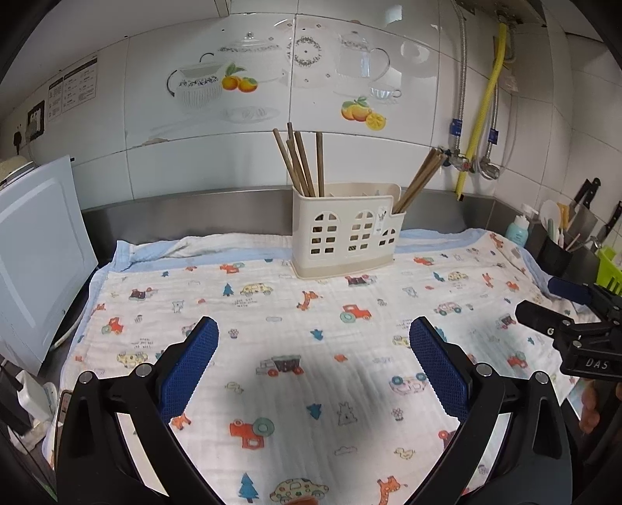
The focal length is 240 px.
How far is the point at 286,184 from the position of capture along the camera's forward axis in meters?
0.46

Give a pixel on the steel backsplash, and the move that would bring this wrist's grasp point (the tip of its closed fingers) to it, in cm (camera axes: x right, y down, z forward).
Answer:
[187, 210], offset (-24.2, -11.3, 27.8)

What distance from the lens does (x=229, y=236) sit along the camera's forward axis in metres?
0.44

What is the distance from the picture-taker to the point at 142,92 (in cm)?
28.3

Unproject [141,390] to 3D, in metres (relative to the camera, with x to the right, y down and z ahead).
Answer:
(-0.056, 0.045, 0.053)

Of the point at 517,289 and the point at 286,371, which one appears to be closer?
the point at 286,371

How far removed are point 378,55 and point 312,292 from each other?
47.6 centimetres

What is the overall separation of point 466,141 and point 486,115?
0.336 ft

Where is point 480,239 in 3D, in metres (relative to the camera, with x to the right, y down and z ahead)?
(0.455, -0.031, 0.539)

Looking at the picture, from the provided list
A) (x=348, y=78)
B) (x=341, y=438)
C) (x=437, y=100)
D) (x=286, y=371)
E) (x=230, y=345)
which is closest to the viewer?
(x=341, y=438)

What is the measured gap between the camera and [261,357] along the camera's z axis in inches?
10.24

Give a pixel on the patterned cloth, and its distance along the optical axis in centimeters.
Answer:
(296,342), 28.5 centimeters

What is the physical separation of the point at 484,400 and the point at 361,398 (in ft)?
0.68

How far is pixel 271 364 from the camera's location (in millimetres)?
254

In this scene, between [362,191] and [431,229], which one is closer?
[362,191]

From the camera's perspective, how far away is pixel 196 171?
1.316ft

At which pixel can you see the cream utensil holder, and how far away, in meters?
(346, 229), 0.362 meters

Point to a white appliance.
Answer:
(35,264)

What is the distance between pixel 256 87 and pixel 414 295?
454 mm

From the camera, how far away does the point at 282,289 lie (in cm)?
36.7

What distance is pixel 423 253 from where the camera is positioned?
48.7 cm
